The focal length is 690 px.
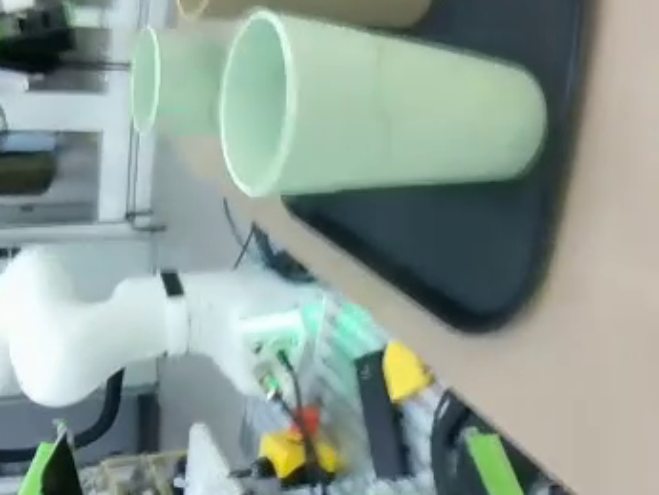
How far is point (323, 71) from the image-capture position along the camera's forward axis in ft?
0.95

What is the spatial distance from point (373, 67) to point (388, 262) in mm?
215

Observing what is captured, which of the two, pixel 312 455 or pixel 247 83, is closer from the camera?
pixel 247 83

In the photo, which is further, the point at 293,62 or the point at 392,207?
the point at 392,207

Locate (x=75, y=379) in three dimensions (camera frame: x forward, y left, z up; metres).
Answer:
(0.804, 0.311, -0.163)

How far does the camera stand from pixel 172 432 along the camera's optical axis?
4.32 m

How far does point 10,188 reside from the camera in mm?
3684

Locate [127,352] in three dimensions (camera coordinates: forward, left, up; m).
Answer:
(0.849, 0.256, -0.134)

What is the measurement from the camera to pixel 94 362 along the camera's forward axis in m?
0.81

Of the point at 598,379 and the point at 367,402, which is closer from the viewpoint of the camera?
the point at 598,379

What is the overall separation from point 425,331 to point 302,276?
0.45 meters

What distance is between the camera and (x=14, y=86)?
3.64m

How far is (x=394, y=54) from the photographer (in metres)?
0.32

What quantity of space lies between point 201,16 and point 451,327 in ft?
0.79

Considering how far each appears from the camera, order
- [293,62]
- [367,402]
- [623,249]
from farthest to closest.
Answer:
[367,402]
[623,249]
[293,62]

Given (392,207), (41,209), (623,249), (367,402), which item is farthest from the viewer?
(41,209)

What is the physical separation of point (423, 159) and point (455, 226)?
0.11m

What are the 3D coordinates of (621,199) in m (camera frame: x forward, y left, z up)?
(0.323, -0.145, 0.024)

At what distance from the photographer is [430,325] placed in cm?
46.4

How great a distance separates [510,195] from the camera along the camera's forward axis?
1.279 ft

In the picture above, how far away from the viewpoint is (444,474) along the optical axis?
26.23 inches

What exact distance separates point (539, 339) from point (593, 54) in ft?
0.52

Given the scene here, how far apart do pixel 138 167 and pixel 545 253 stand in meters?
4.01
